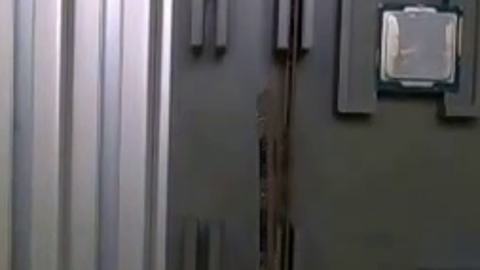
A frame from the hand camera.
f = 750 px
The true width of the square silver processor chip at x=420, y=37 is 3.4 centimetres.
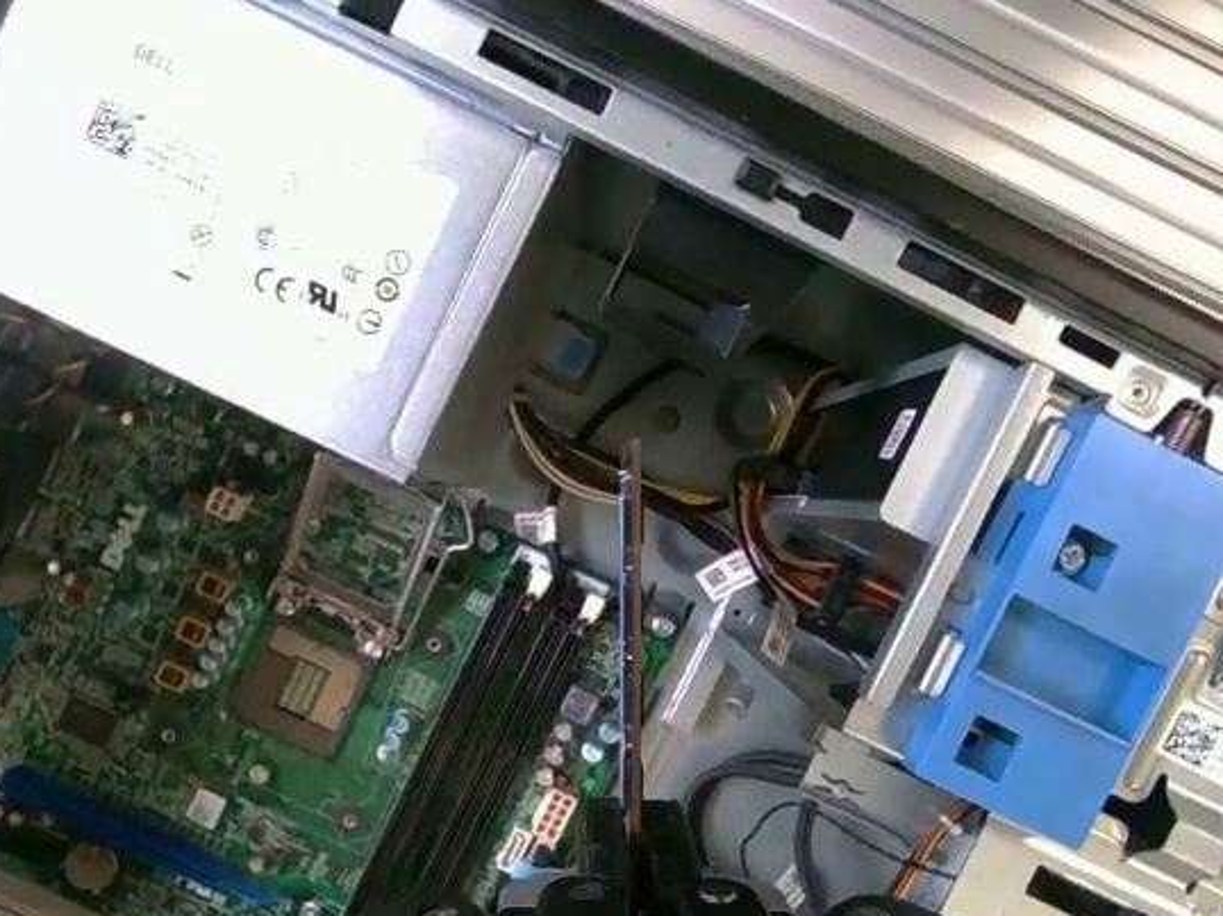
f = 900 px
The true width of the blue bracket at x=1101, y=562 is 4.3 centimetres.
